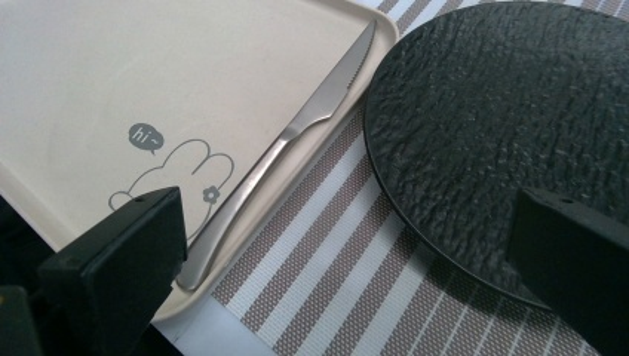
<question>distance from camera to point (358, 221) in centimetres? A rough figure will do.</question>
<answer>I'd estimate 19 cm.</answer>
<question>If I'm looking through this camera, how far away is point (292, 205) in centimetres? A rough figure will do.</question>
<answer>Its depth is about 20 cm.</answer>
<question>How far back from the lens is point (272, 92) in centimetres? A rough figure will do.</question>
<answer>I'd say 24 cm.</answer>
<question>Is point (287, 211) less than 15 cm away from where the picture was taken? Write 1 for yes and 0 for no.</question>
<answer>0</answer>
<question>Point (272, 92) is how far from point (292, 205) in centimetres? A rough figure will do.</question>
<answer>My estimate is 9 cm.</answer>
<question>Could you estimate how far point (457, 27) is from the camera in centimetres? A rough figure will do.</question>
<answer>About 22 cm.</answer>
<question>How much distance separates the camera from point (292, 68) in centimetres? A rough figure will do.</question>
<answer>It's 25 cm away.</answer>
